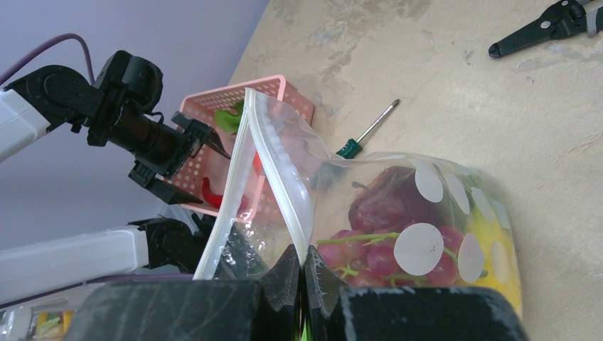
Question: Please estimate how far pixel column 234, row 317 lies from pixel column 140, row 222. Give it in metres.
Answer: Just about 0.492m.

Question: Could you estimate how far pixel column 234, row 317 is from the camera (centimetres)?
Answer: Around 3.1cm.

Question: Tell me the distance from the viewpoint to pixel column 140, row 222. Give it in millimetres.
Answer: Somewhere near 456mm.

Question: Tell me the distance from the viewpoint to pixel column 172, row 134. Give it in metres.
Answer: Somewhere near 0.478m.

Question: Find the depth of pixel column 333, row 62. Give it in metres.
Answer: It's roughly 0.487m from the lens.

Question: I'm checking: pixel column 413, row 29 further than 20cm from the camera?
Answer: yep

